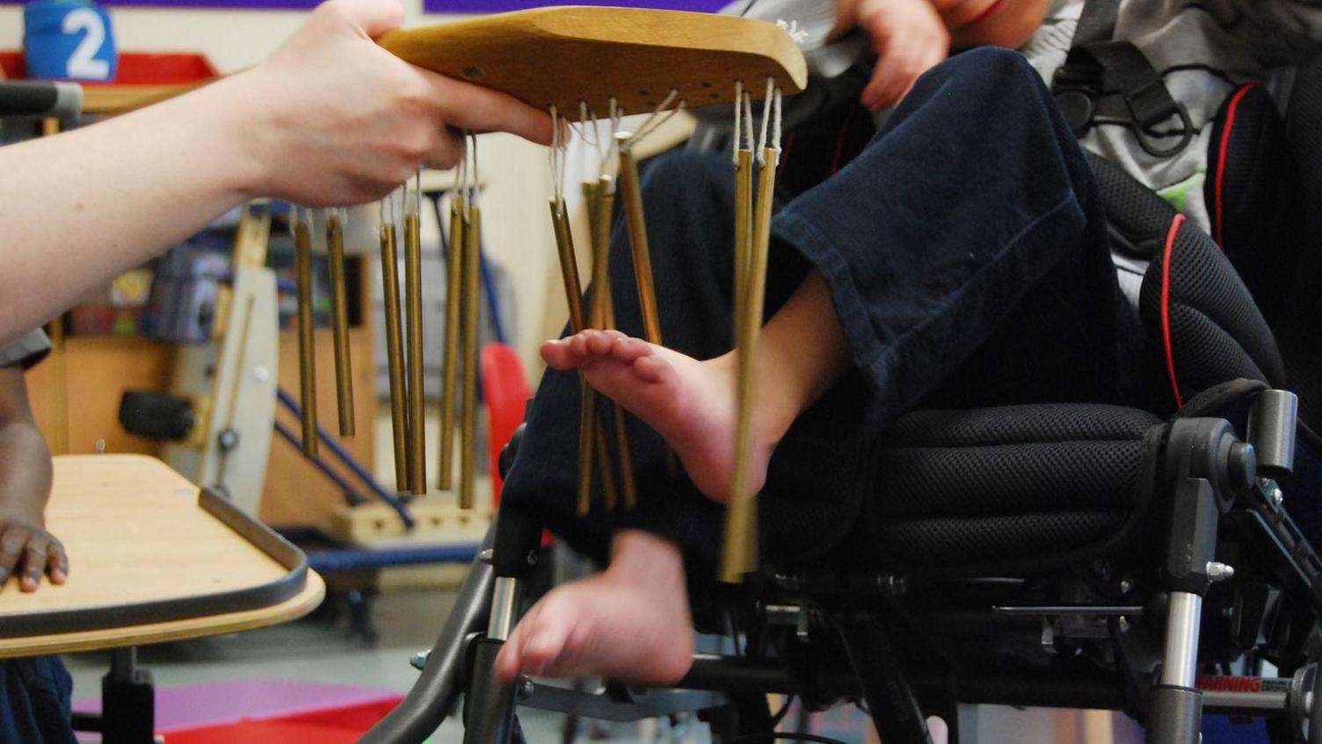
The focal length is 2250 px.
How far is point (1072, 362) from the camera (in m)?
1.56
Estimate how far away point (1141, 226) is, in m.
1.67
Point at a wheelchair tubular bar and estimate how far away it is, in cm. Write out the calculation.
Location: (922, 682)
Endpoints: (684, 678), (1124, 698)
Span in pixels = √((1124 - 684)² + (698 - 678)²) = 440 px
Actual span ≈ 31.8 cm
Depth = focal length · actual span / span in pixels = 2250 · 31.8 / 440 = 162.6 cm
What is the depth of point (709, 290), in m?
1.53
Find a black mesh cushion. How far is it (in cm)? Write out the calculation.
Location: (1009, 484)
Endpoints: (866, 510), (1149, 460)
Span in pixels = √((1149 - 866)² + (510 - 460)²) = 287 px
Actual span ≈ 18.5 cm
Depth = focal length · actual span / span in pixels = 2250 · 18.5 / 287 = 145.0 cm
